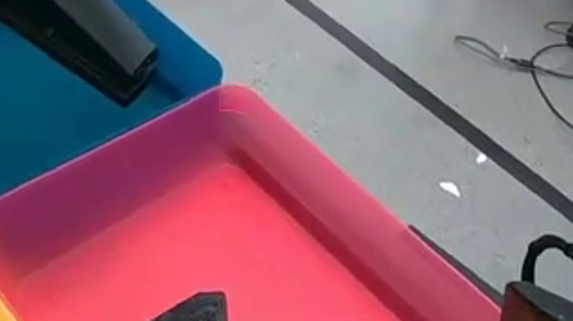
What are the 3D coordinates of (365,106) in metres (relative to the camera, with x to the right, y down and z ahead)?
(0.236, -0.158, 1.737)

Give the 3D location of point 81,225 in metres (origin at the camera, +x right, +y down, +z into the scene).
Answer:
(-0.122, 0.039, 0.348)

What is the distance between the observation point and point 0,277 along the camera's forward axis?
0.318m

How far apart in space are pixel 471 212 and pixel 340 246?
1.244 metres

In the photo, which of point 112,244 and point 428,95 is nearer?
point 112,244

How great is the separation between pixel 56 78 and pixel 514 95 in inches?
67.48

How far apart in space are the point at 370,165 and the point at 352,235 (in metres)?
1.236

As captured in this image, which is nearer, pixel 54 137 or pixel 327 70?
pixel 54 137

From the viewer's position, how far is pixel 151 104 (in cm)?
43.9

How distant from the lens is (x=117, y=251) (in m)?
0.355

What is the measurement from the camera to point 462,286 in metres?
0.311

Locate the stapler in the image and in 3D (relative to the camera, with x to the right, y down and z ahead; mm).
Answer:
(54, 6), at (-134, -89, 347)

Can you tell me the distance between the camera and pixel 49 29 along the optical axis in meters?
0.358

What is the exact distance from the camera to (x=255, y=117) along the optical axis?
14.62 inches

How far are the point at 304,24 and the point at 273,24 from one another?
0.104 metres

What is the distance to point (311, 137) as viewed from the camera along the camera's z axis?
1617 mm

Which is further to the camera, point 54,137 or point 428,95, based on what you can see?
point 428,95

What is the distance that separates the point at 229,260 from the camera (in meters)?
0.364
